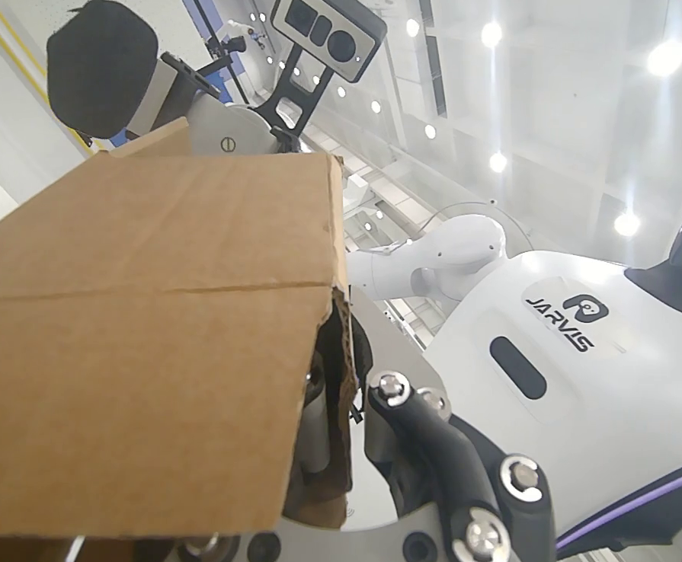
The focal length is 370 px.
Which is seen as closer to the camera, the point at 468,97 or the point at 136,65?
the point at 136,65

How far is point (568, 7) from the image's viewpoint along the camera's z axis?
11.498ft

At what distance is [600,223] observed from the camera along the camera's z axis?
4.399m

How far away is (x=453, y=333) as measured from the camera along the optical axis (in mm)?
396

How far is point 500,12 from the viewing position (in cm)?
403.5

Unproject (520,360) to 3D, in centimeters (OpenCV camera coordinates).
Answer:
(16.3, 7.2, 32.3)

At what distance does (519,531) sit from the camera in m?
0.062

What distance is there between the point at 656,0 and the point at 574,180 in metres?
1.843

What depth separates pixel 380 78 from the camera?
599.8cm

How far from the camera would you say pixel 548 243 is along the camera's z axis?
16.637 feet

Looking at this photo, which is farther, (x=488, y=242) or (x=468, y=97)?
(x=468, y=97)

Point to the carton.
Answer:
(107, 340)

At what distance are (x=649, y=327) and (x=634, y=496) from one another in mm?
135

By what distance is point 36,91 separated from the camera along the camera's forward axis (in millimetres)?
2204

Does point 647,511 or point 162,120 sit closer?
point 162,120

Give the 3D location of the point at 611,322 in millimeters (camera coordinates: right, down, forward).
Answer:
(228, 35, 295)

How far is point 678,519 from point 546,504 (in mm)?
327

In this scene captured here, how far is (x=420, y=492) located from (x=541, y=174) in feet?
17.898
